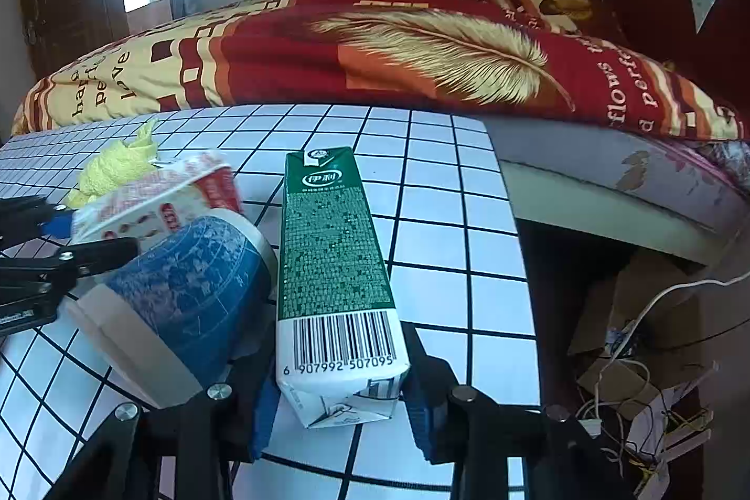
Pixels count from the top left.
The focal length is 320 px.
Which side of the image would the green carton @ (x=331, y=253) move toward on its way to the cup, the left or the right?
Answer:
left
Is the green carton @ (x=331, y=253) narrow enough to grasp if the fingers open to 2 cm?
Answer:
no
